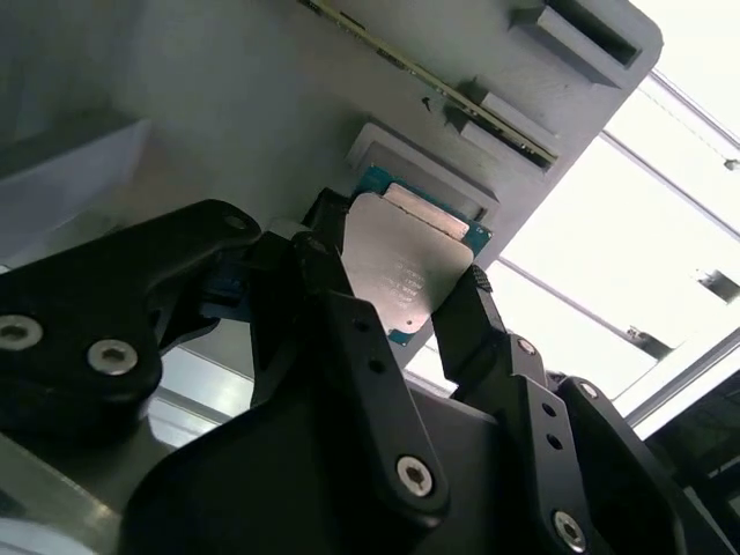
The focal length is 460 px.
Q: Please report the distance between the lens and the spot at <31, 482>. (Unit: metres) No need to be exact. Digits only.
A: 0.05
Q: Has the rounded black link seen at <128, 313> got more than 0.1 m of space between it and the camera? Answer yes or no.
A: no
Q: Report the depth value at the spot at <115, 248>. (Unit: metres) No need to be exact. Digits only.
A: 0.08
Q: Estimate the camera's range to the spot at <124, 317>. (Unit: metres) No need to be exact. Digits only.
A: 0.07
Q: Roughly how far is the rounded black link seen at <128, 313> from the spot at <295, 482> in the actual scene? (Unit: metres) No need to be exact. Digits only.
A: 0.04
